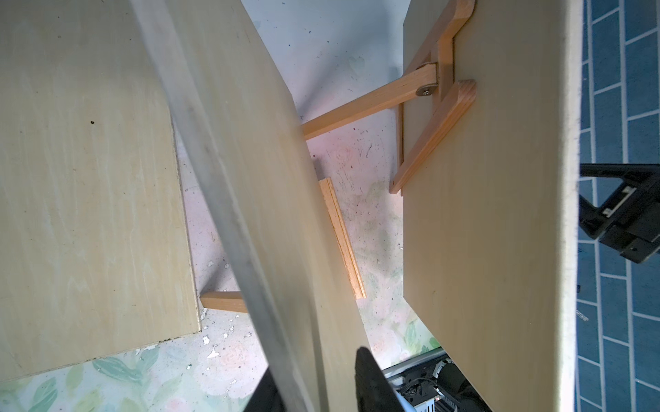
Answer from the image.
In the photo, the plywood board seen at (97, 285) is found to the left of the gripper.
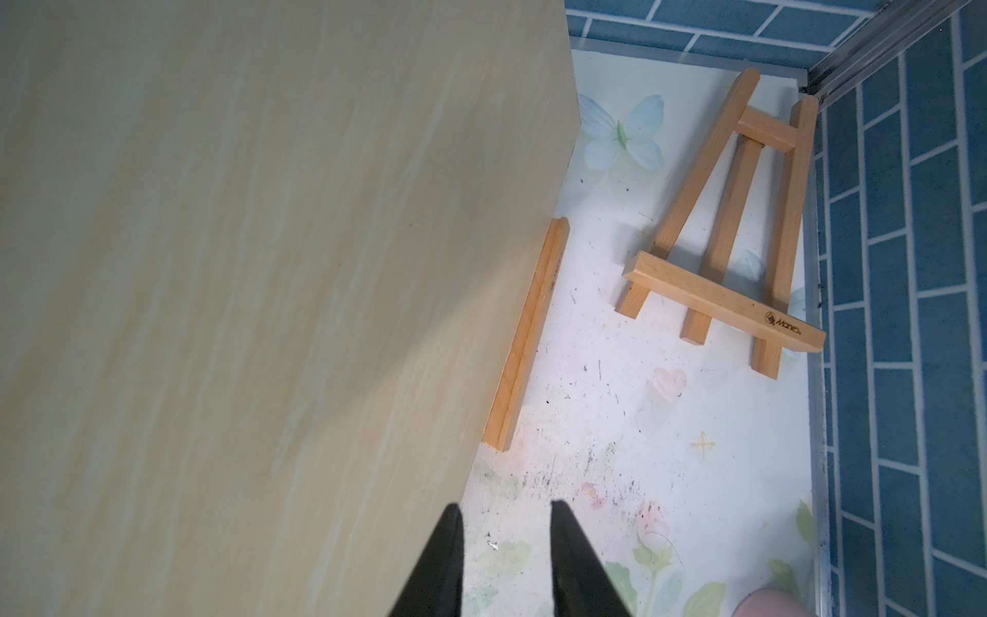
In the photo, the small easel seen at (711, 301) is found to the right of the gripper.
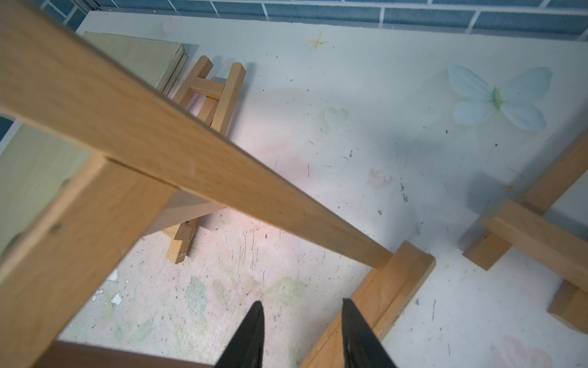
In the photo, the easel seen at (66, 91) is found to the left of the gripper.
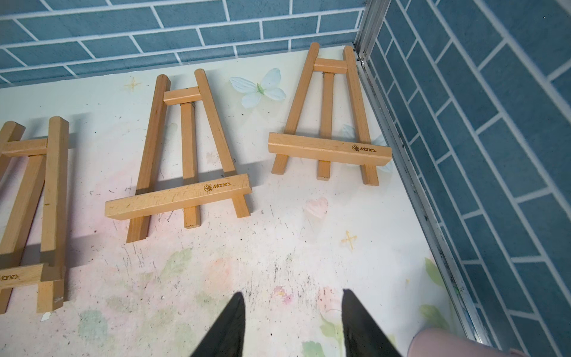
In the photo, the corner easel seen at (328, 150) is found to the right of the gripper.
